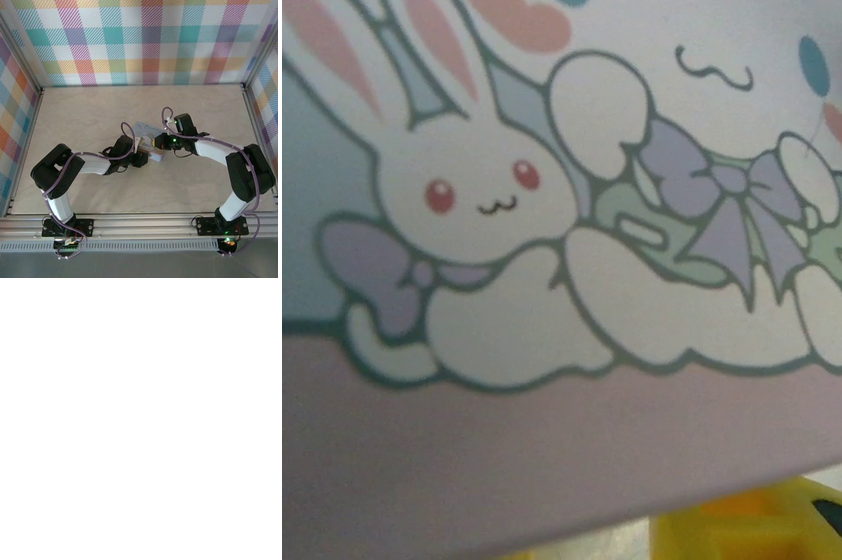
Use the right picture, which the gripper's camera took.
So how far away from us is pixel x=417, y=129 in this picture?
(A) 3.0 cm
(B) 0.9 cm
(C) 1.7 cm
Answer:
A
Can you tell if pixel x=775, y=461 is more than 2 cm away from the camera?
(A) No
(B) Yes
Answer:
B
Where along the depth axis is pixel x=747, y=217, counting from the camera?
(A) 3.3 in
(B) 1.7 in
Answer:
B
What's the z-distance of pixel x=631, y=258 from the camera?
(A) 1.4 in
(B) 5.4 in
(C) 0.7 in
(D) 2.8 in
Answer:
A
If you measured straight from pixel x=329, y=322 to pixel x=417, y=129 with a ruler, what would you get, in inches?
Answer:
0.5 in
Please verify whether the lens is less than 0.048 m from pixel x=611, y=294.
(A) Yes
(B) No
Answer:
A
